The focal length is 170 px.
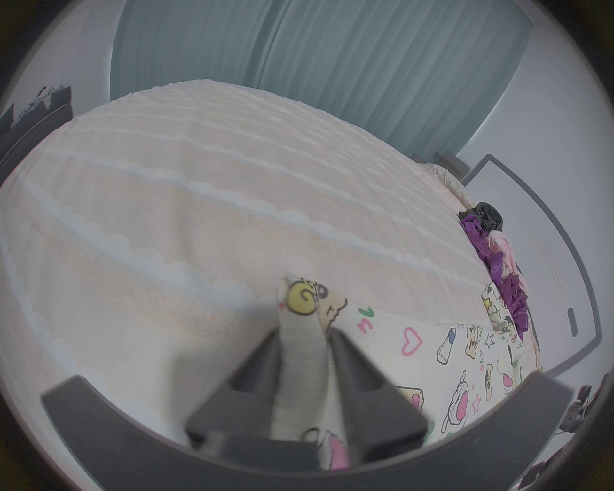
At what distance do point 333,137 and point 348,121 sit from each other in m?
0.909

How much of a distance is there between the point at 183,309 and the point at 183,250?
3.7cm

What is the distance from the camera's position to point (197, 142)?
0.164 meters

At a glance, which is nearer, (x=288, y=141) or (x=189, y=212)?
(x=189, y=212)

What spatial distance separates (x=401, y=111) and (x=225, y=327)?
1.501m

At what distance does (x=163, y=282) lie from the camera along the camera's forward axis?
0.073 m

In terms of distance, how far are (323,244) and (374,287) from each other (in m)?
0.055

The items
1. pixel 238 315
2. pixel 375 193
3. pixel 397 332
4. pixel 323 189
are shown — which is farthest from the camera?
pixel 375 193

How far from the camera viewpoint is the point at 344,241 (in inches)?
5.79

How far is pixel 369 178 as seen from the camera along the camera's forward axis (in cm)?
28.0

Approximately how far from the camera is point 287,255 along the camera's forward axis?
0.379 ft

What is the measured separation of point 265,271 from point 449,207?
0.733 meters

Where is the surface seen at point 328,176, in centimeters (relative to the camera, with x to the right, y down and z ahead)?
(3.1, -9.6, 21.9)

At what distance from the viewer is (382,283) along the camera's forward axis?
0.440 ft

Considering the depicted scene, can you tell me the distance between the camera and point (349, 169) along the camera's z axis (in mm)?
270

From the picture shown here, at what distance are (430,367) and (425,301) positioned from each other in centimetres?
6.6

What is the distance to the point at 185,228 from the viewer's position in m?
0.097

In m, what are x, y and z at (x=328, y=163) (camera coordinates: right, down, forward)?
(0.035, -0.132, 0.248)

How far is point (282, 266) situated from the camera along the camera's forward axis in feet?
0.357

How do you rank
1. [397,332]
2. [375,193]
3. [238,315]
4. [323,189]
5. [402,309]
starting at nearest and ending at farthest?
[238,315] → [397,332] → [402,309] → [323,189] → [375,193]

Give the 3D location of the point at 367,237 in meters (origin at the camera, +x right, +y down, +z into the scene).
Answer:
(0.063, -0.008, 0.165)

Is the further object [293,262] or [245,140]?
[245,140]

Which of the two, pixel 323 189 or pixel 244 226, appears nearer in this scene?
pixel 244 226
